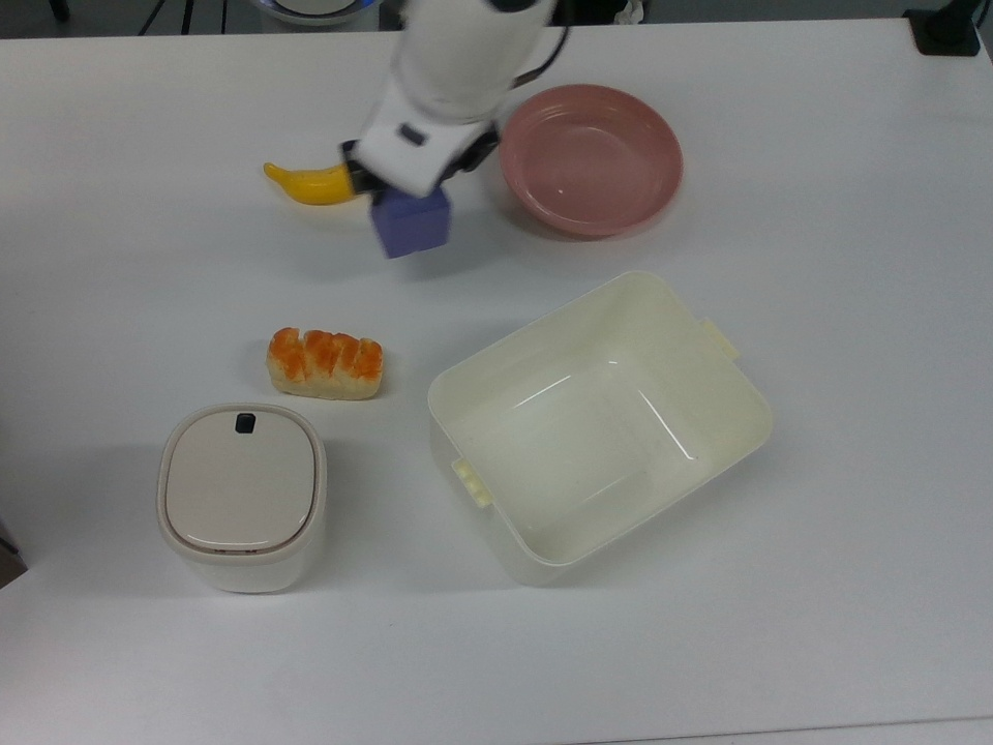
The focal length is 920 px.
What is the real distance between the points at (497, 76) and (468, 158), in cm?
23.5
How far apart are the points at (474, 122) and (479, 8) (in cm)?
12.6
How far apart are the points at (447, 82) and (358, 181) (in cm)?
20.2
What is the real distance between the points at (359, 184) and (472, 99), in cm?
19.7
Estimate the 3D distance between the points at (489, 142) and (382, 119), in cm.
16.2
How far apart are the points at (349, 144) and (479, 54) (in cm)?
21.9
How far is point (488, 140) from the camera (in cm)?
79.9
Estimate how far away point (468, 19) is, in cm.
55.2
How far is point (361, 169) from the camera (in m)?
0.778
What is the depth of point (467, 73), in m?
0.596
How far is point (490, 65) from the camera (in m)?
0.586
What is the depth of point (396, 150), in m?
0.666
